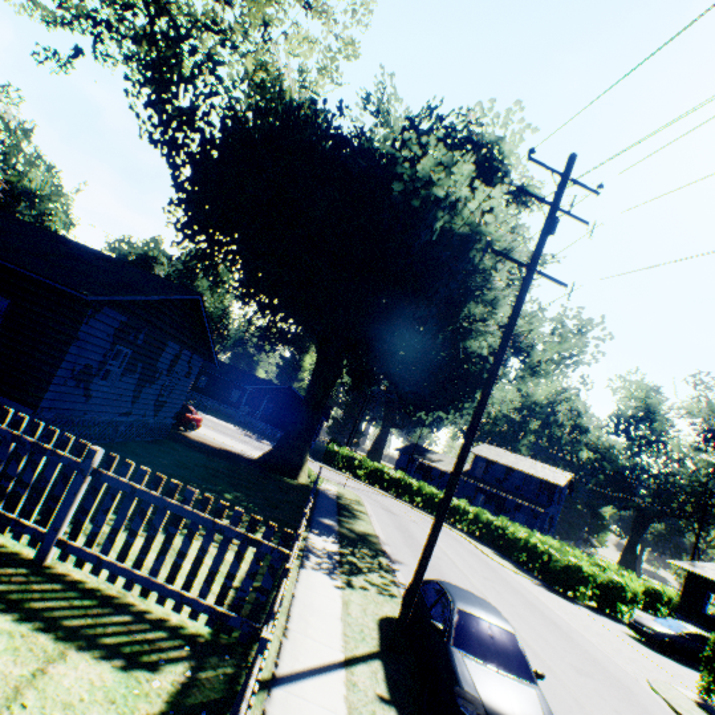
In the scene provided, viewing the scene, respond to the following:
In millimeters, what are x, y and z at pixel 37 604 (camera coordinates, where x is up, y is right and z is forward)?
(-3390, -4392, 5582)

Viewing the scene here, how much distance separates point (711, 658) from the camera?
15.7 meters

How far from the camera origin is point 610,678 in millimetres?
13316

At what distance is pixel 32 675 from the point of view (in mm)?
4457

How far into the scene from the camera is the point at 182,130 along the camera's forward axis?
19.5 m

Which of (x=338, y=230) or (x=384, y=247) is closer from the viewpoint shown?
(x=338, y=230)

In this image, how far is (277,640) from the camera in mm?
7095

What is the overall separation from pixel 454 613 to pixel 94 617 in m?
6.11

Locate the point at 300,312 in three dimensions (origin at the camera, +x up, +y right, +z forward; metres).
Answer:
(2.10, -2.69, 19.86)

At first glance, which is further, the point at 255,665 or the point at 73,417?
the point at 73,417

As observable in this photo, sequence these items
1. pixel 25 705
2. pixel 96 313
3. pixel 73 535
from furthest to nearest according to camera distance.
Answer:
1. pixel 96 313
2. pixel 73 535
3. pixel 25 705

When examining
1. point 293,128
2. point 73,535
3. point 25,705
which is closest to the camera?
point 25,705

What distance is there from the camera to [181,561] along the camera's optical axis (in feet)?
22.1

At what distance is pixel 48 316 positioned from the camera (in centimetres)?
1165

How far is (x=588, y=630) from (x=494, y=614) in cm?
1413

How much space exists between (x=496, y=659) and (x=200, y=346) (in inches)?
701

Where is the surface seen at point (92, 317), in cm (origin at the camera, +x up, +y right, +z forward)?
(114, -764, 1195)

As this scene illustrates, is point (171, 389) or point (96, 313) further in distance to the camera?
point (171, 389)

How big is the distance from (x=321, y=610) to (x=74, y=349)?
9.62 metres

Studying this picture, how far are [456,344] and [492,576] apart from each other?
12180 millimetres

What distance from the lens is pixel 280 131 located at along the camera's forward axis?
60.0 ft

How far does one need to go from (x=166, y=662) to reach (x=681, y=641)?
25.9 metres

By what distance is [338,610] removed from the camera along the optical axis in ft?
30.7
